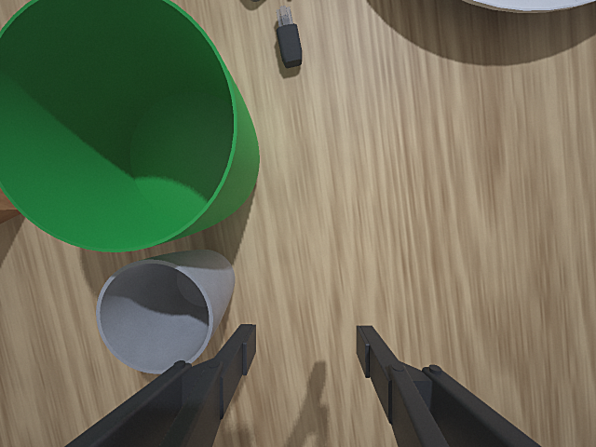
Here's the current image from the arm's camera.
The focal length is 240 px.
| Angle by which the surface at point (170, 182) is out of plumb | 90 degrees |
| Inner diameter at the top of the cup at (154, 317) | 6.8 centimeters |
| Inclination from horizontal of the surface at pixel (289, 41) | 0 degrees |
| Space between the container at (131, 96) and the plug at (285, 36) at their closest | 5.2 centimeters |
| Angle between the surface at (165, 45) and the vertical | 3 degrees |
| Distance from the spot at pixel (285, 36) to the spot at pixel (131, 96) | 13.3 centimeters |
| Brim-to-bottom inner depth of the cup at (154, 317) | 7.4 centimeters |
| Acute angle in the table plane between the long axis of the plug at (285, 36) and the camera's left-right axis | 78 degrees |
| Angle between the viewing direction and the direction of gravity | 5 degrees |
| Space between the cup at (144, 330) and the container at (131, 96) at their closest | 0.9 centimeters |
